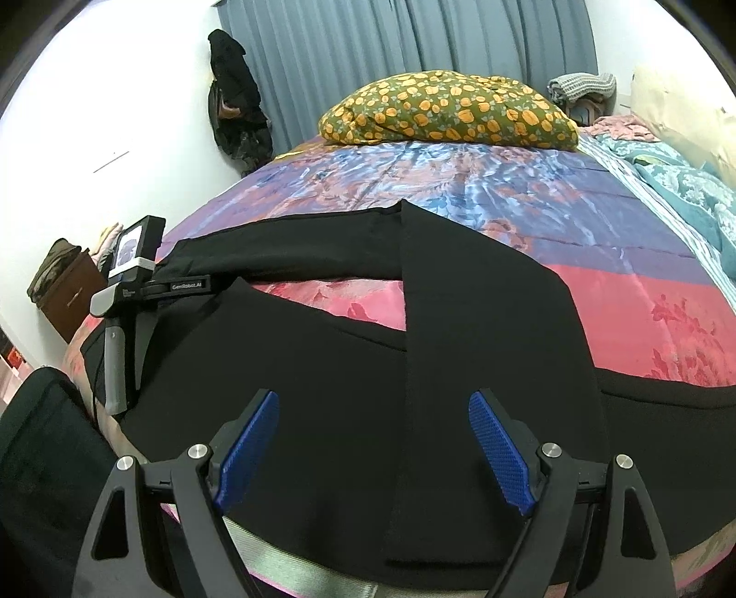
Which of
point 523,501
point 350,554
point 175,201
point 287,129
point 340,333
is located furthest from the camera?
point 287,129

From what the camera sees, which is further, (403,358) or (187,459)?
(403,358)

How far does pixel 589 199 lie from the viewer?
0.42 meters

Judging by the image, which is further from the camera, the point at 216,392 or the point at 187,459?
the point at 216,392

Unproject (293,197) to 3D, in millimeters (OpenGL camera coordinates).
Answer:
(-183, 278, -598)

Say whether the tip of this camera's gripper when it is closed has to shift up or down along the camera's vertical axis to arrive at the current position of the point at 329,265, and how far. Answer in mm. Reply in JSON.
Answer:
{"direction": "up", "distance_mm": 96}

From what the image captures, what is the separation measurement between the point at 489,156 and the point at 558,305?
0.68 metres

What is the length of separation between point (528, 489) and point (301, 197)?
0.64 m

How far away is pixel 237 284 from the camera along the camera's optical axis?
1.002 feet

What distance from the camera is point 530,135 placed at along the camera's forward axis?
672 millimetres

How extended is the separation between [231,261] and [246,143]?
251.2 cm

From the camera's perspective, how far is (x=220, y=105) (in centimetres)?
171.0

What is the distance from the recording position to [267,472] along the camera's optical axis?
5.99 inches

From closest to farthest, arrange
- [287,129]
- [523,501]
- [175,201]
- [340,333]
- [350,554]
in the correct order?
[523,501]
[350,554]
[340,333]
[175,201]
[287,129]

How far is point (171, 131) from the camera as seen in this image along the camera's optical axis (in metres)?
1.54

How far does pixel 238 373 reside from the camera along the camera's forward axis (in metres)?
0.21

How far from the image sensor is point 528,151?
0.69m

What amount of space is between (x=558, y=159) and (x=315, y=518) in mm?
948

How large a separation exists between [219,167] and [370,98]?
205.9 centimetres

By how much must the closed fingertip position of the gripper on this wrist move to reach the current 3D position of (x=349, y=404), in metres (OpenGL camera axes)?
(-0.016, -0.021, -0.053)

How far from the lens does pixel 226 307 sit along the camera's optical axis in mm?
280

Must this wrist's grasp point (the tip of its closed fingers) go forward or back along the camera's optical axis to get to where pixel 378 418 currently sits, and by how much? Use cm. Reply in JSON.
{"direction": "forward", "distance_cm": 4.3}

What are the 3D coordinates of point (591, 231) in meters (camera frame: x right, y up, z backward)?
(0.342, 0.135, -0.333)

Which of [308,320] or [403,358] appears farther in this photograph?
[308,320]

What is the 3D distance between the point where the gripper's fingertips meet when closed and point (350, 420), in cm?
5.5

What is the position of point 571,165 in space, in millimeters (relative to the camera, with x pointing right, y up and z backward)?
(557, 426, -568)

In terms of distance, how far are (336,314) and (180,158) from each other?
8.429 ft
